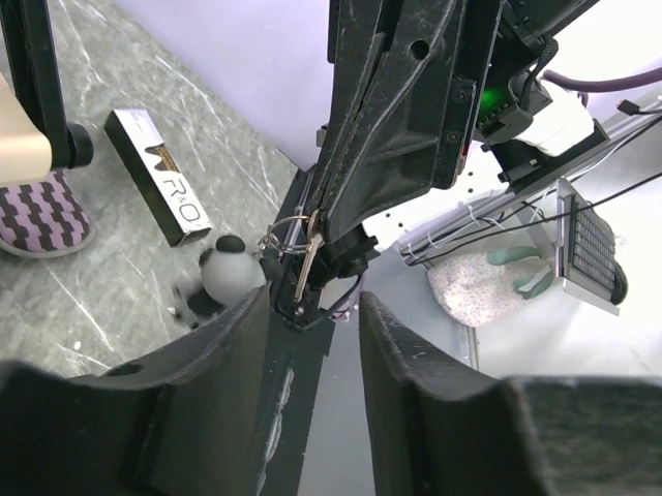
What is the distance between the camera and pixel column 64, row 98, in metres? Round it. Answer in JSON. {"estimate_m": 0.50}
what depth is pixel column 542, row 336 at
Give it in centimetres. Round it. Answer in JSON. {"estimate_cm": 125}
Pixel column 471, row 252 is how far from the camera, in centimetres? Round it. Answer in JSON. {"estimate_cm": 90}
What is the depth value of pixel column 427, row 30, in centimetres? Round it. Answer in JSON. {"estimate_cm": 15}
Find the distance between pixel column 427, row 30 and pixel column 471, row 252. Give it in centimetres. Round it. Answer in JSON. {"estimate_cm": 80}
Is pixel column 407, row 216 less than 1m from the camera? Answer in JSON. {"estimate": true}
